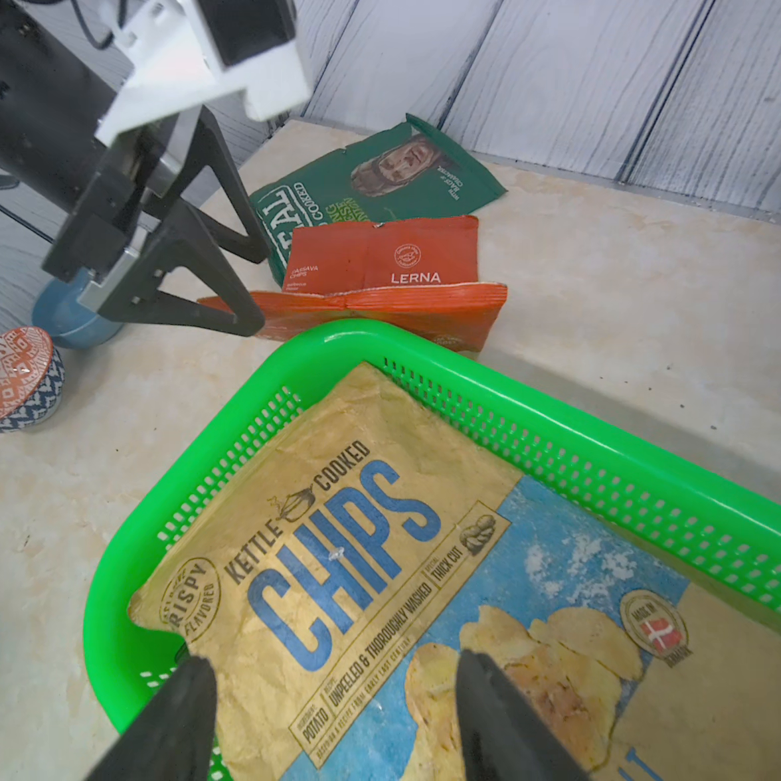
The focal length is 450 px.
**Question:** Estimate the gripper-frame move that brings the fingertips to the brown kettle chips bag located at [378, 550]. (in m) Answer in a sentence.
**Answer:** You'd move 0.021 m to the right, 0.081 m down and 0.119 m forward.

